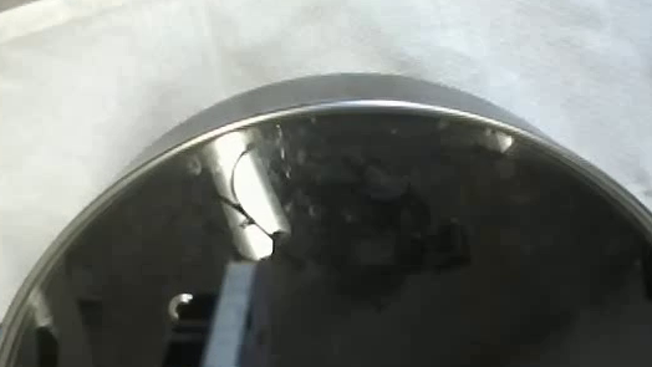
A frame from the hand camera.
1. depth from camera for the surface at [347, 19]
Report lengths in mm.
370 millimetres
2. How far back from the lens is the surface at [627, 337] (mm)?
283 millimetres
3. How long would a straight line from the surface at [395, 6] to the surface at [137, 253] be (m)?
0.155 metres
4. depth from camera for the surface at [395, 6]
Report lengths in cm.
37.0 centimetres
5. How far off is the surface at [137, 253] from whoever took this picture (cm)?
28.0 centimetres
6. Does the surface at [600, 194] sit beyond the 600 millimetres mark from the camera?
No
